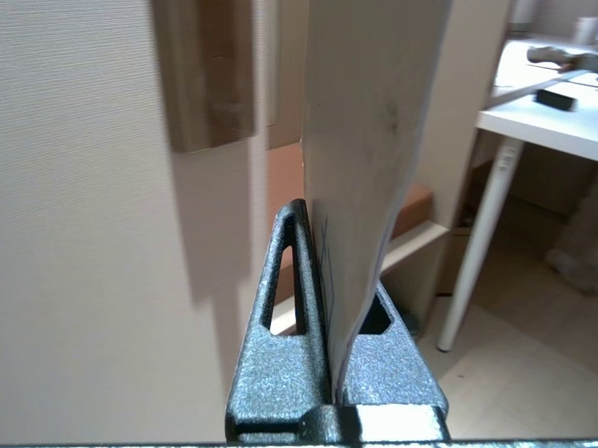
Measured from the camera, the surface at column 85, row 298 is 314mm away.
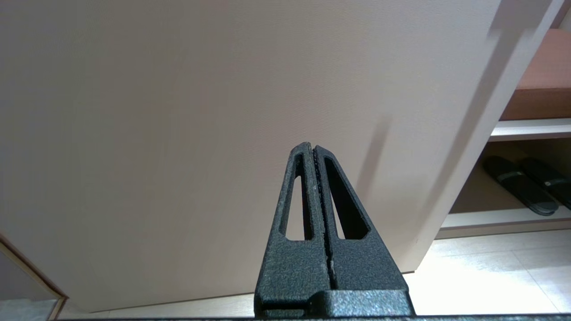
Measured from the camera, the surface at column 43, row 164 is 466mm away.
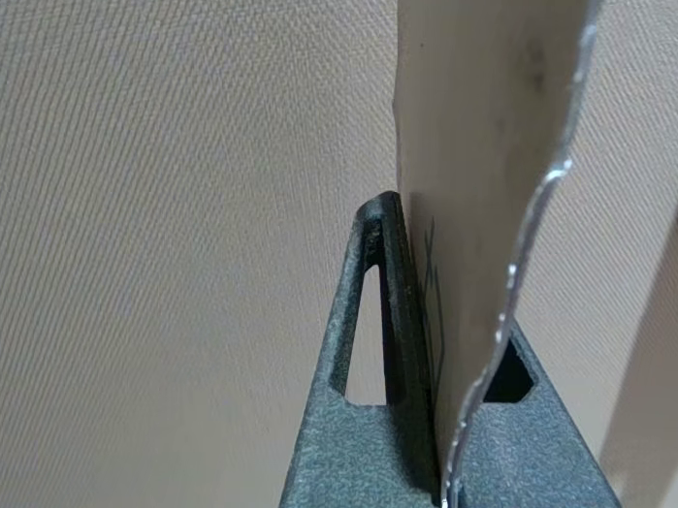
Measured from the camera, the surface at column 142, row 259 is 164mm away.
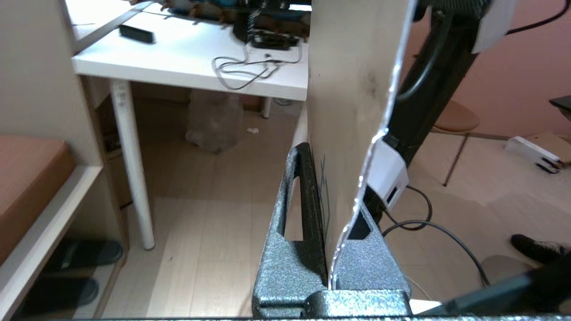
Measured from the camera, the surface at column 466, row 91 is 2039mm away.
